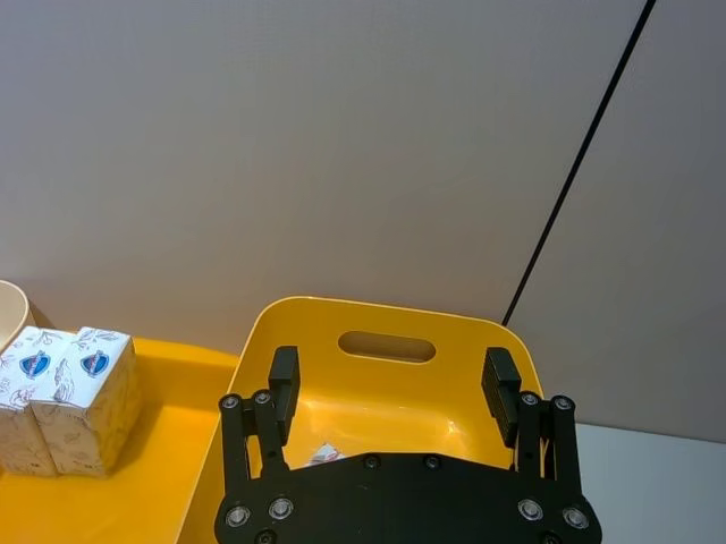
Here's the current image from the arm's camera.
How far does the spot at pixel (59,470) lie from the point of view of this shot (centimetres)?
32.3cm.
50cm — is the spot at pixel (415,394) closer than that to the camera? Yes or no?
Yes.
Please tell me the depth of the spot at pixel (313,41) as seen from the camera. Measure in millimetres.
232mm.
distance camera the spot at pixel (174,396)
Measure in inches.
14.6in.
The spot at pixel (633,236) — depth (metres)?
0.288m.
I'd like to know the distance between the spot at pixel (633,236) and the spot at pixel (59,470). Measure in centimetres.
43.4cm.
